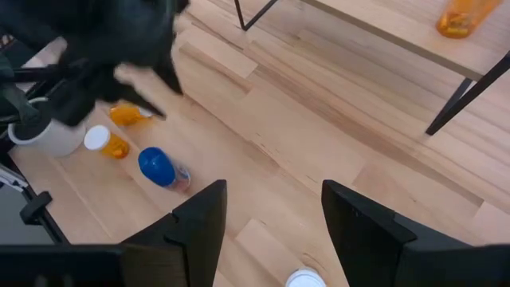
**Question:** If you set aside whichever of the white cap located at (96, 140) and the orange bottle located at (466, 19) is farther from the camera, is the white cap located at (96, 140) what remains? Answer in JSON.
**Answer:** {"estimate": "no"}

**Question:** If the white cap located at (96, 140) rolls and bumps the orange bottle located at (466, 19), does the orange bottle located at (466, 19) get pushed left or right as the camera sees it? Answer in JSON.
**Answer:** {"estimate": "right"}

**Question:** Reading this photo right to left, which comes first, the white cap located at (96, 140) or the orange bottle located at (466, 19)? Answer in JSON.
**Answer:** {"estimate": "the orange bottle"}

**Question:** Rebuilding this photo as paper cutout layers, should the orange bottle located at (466, 19) be placed in front of the white cap located at (96, 140)? Answer in JSON.
**Answer:** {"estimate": "yes"}

